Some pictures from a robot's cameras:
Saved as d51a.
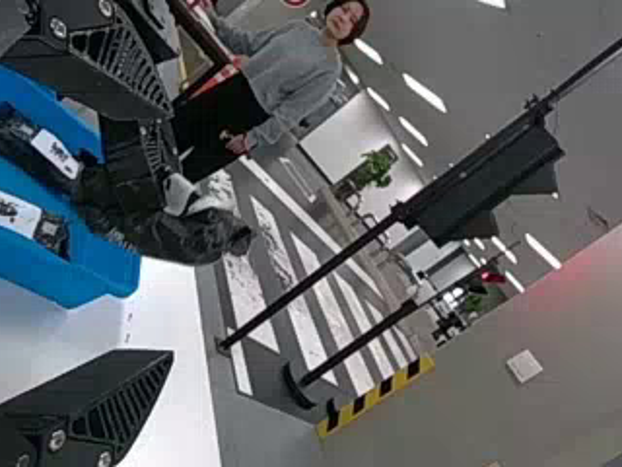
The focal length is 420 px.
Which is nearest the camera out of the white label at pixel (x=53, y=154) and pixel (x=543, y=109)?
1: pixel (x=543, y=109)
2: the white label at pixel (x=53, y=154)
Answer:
2
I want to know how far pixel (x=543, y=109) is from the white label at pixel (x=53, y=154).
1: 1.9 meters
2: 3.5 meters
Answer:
1
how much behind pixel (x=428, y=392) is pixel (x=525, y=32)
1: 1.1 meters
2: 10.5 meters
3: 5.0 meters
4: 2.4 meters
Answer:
1
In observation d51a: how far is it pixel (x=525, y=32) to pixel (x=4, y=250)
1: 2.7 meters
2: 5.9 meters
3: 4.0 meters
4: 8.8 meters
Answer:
3
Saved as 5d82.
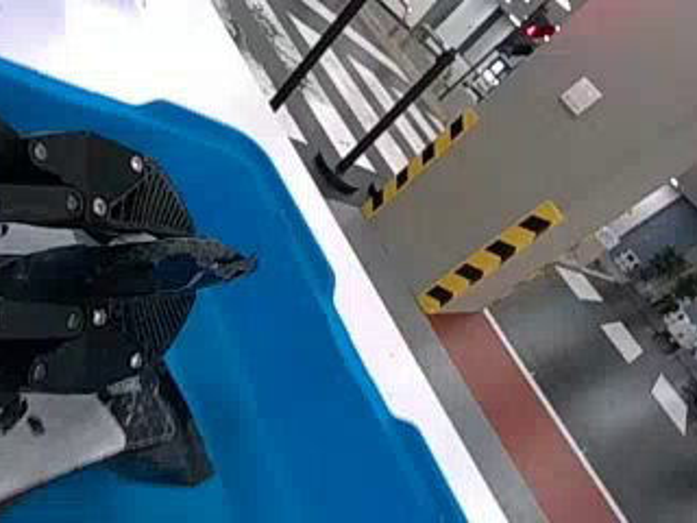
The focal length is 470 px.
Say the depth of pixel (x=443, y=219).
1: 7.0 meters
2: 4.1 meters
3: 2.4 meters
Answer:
3
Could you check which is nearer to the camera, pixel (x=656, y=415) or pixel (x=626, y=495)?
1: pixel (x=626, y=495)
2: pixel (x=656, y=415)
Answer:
1
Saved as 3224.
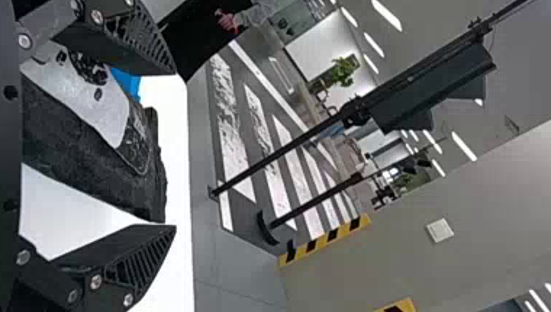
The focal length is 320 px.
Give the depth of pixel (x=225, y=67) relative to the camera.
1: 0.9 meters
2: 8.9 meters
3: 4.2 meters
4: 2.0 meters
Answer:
3
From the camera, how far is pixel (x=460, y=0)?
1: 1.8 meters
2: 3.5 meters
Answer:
2
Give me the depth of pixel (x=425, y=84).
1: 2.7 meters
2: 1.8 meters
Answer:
2
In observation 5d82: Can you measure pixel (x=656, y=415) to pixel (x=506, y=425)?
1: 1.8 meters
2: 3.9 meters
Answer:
2
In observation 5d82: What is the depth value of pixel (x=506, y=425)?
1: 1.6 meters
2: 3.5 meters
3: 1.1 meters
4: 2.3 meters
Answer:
4
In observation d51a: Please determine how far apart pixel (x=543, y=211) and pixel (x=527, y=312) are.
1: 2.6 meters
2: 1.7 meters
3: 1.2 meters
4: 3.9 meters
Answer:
4
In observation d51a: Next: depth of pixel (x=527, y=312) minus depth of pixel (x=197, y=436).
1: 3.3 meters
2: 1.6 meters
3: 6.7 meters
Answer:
2
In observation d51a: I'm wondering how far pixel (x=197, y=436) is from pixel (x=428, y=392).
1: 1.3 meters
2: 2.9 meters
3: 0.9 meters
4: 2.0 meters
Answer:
4
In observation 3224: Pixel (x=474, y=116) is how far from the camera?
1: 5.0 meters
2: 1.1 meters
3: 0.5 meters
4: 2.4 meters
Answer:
1
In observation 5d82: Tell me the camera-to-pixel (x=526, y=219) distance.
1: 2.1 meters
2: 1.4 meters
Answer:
1
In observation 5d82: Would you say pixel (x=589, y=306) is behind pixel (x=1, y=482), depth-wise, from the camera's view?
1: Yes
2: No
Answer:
1
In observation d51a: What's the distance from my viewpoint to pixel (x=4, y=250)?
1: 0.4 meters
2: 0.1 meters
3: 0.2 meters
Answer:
1
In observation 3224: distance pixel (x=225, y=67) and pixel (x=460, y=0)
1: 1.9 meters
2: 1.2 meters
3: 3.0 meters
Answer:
3
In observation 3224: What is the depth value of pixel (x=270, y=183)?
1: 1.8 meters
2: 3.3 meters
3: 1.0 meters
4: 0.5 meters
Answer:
2
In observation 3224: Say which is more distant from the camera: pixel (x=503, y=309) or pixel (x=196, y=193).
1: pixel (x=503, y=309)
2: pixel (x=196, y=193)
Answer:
1
